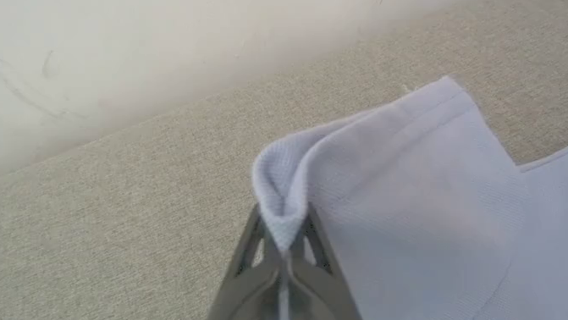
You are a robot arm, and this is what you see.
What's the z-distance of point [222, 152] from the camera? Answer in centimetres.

28 cm

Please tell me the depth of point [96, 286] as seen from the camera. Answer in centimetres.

24 cm

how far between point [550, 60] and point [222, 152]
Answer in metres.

0.24 m

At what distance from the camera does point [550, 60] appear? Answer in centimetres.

28 cm

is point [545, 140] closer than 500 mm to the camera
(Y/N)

Y

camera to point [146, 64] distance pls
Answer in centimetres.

42 cm

